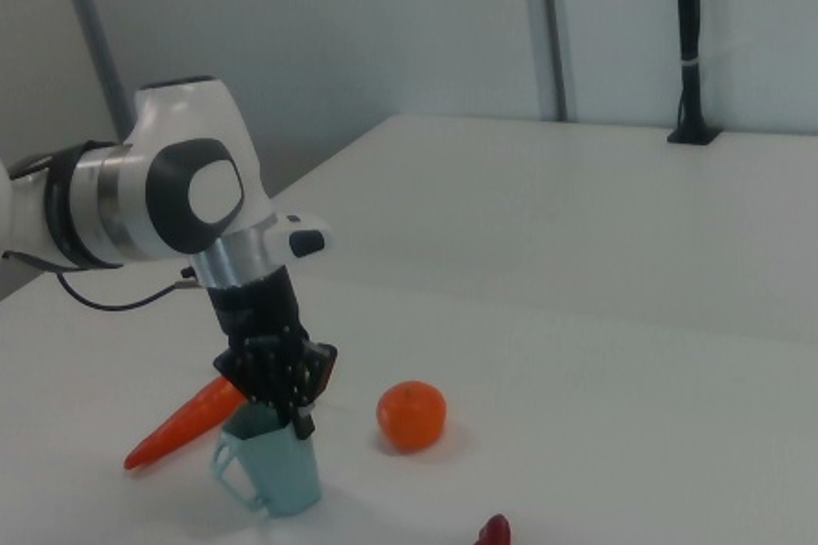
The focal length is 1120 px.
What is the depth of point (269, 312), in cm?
102.9
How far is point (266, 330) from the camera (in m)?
1.03
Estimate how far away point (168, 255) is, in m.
0.91
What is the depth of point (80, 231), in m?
0.90
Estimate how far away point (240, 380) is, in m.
1.10
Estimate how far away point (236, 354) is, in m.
1.08
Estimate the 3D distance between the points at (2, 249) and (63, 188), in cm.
19.2
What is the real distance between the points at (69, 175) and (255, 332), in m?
0.21
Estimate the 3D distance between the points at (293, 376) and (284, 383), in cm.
1.4
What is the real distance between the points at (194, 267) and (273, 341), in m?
0.10
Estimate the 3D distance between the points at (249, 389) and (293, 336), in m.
0.09
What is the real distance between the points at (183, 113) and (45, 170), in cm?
11.9
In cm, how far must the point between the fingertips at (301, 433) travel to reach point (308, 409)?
3.2
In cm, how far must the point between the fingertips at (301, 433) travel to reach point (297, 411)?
3.4
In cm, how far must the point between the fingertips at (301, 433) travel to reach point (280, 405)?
3.8
